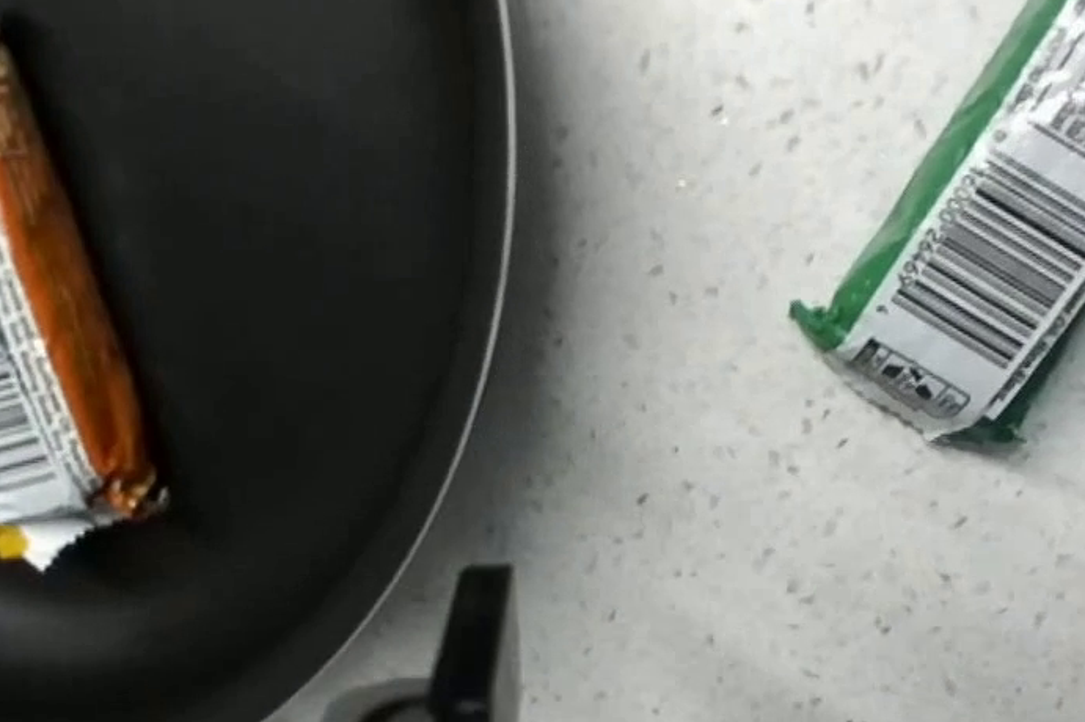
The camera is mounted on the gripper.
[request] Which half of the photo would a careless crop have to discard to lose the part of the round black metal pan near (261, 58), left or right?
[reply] Left
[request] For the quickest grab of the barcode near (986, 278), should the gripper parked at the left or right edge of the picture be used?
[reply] Right
